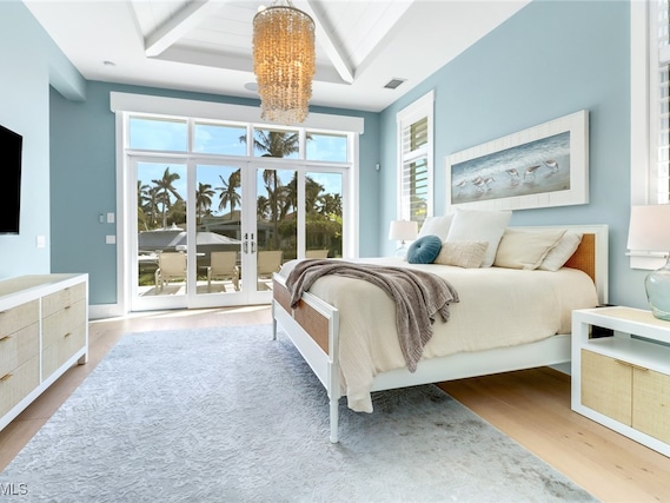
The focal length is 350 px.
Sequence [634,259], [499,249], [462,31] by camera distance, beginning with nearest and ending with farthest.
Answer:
[634,259] → [499,249] → [462,31]

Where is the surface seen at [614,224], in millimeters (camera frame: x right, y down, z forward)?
(1890, -185, 2449)

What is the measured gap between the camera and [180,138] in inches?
183

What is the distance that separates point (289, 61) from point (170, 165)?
2.75 meters

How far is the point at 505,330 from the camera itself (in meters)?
2.08

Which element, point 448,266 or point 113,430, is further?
point 448,266

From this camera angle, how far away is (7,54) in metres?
2.53

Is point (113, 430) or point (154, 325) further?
point (154, 325)

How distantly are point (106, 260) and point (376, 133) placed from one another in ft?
13.9

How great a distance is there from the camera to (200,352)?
9.84ft

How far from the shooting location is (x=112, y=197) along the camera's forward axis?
4293mm

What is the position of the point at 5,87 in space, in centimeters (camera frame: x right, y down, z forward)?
(-242, -120, 248)

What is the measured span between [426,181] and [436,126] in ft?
2.16

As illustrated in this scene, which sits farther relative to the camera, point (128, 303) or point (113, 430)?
point (128, 303)

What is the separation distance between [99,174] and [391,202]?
391 centimetres

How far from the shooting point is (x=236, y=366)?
2.69 m

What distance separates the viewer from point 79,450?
5.33ft

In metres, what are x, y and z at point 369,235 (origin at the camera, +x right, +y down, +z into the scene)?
(0.53, -0.26, 5.59)

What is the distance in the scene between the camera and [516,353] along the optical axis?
2.15 meters

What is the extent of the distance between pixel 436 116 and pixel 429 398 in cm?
329

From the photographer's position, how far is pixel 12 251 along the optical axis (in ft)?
8.43

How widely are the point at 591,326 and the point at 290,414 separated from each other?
1.96 m

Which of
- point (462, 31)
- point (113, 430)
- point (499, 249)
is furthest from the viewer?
point (462, 31)
